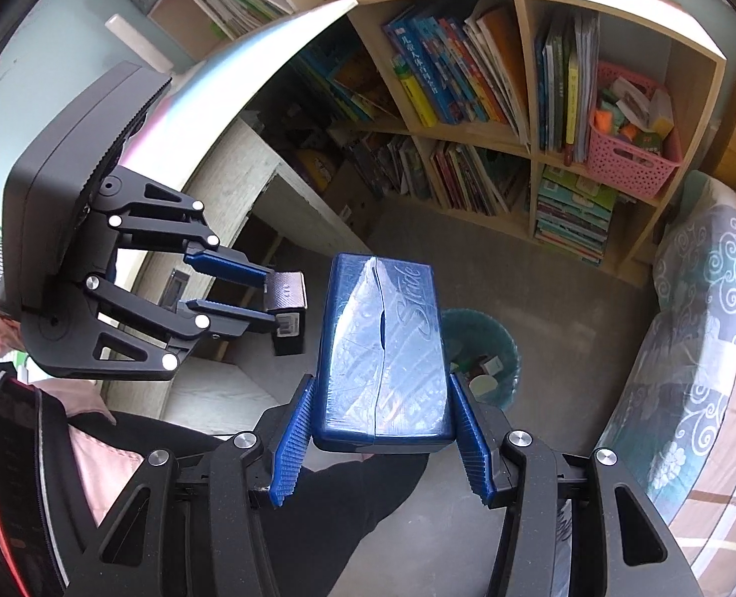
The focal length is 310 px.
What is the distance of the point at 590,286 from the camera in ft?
2.340

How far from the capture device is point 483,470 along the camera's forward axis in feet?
0.223

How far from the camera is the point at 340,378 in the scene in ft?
0.358

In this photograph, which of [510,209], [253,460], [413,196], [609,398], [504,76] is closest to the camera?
[253,460]

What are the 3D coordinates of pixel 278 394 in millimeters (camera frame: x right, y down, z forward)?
(-300, 318, 958)

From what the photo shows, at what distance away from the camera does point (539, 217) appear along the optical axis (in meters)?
0.717

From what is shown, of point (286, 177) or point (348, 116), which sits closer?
point (286, 177)

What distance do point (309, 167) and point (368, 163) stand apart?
20.9 centimetres

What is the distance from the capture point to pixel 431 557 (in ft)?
2.017

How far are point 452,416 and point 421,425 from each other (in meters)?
0.012

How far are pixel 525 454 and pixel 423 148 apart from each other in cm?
77.5

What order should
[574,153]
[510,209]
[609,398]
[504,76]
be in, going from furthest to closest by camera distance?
1. [510,209]
2. [609,398]
3. [574,153]
4. [504,76]

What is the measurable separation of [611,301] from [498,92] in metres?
0.644

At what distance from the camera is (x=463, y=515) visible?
638mm

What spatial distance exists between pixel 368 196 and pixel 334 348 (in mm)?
935

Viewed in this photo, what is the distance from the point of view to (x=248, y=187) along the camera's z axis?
1.455 feet

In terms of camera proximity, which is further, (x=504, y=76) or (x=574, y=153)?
(x=574, y=153)

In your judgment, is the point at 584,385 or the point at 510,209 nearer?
the point at 584,385

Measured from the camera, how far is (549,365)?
700 mm

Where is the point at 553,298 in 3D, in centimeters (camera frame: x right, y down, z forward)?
(52.1, -0.2, 75.1)

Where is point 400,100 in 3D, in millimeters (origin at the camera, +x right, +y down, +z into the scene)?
(65, -433, 565)

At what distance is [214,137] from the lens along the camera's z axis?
0.902 ft

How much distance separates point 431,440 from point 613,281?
91.3 cm
